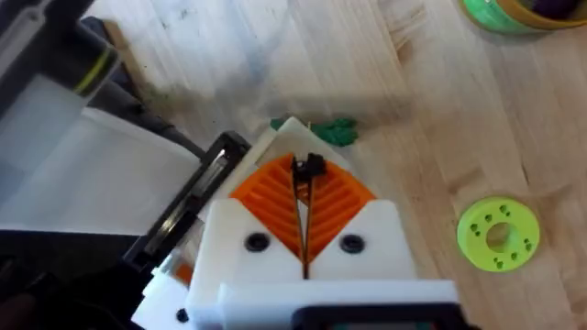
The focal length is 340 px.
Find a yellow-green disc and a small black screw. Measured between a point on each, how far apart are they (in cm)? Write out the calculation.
Yellow-green disc: at (498, 230), depth ≈ 40.1 cm
Small black screw: at (351, 241), depth ≈ 13.9 cm
Gap in the image plane ≈ 22.4 cm
Depth gap = 40.1 − 13.9 = 26.2 cm
Total distance = √(gap in the image plane² + depth gap²) = √(22.4² + 26.2²) = 34.5 cm
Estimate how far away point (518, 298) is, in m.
0.42
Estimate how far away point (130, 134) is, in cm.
16.5
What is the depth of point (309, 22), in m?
0.38
